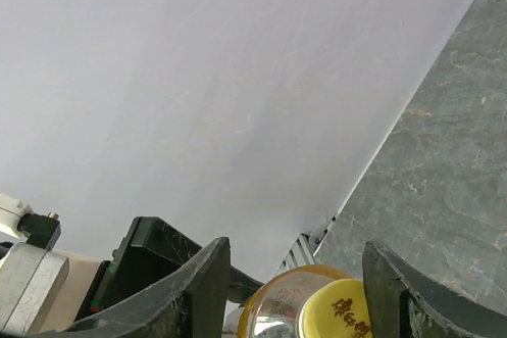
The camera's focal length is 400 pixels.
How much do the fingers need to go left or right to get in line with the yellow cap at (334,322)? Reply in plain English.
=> My estimate is 0.013 m to the right.
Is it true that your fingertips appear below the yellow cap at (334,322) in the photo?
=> No.
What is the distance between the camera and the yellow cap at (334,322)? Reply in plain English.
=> About 0.139 m from the camera.
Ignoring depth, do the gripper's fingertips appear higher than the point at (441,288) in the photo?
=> Yes.
